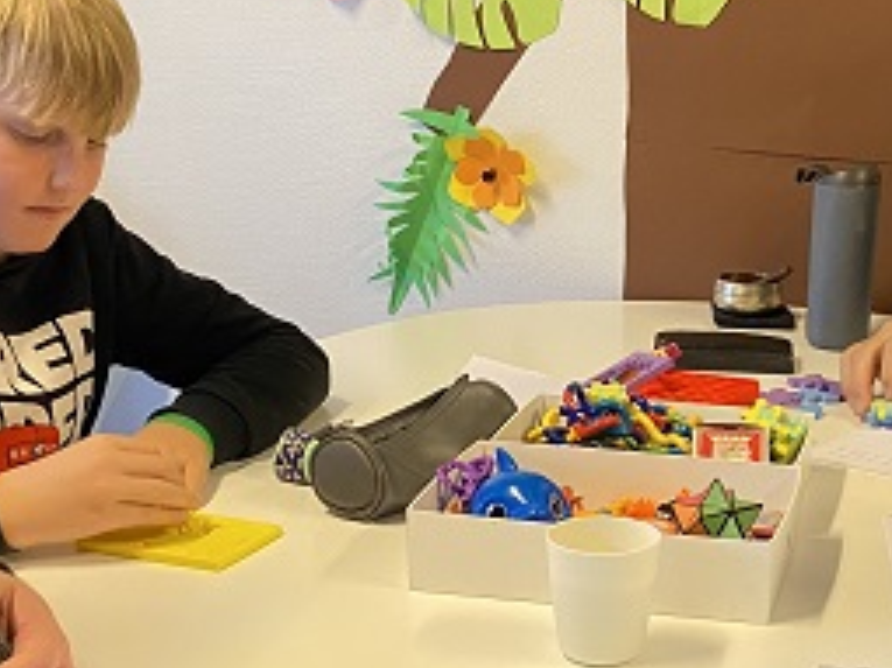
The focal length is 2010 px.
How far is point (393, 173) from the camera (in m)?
2.56
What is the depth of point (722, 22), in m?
2.37
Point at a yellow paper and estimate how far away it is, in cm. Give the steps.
Location: (190, 540)
Endpoints: (82, 547), (278, 536)
Apparent size = √((278 - 82)² + (547 - 536)²) = 196 px
Real size ≈ 14.8 cm
Distance from the camera = focal length × real size / apparent size = 2010 × 14.8 / 196 = 151.8 cm
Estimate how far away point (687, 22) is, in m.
2.38
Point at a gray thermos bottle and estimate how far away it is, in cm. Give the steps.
Location: (841, 253)
Endpoints: (837, 347), (844, 166)
Apparent size = √((844 - 837)² + (347 - 166)²) = 181 px
Real size ≈ 19.8 cm
Distance from the camera = focal length × real size / apparent size = 2010 × 19.8 / 181 = 219.9 cm
